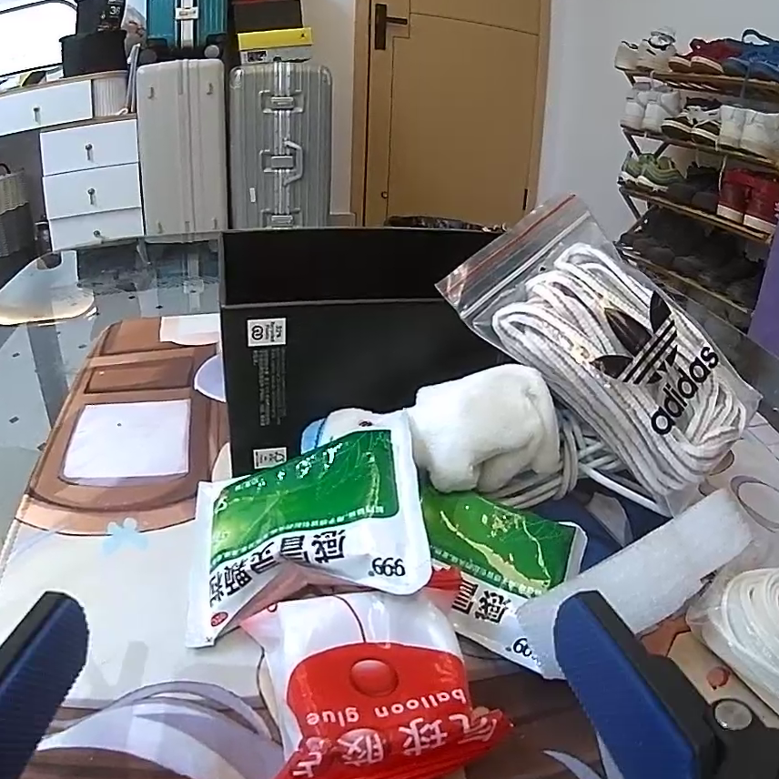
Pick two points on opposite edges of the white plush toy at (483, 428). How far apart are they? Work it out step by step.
True span ≈ 4.0 cm
Edge pixels: (468, 375), (500, 488)
Span in the image = √((500 − 468)² + (488 − 375)²) = 117 px
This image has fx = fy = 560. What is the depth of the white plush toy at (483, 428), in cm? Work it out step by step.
Distance = focal length × true span ÷ span in the image = 560 × 4.0 ÷ 117 = 19.1 cm
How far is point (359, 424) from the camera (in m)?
0.193
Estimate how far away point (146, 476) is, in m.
0.222
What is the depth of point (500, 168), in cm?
235.6
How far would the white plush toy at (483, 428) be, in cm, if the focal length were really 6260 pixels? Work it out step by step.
Distance = focal length × true span ÷ span in the image = 6260 × 4.0 ÷ 117 = 214.0 cm
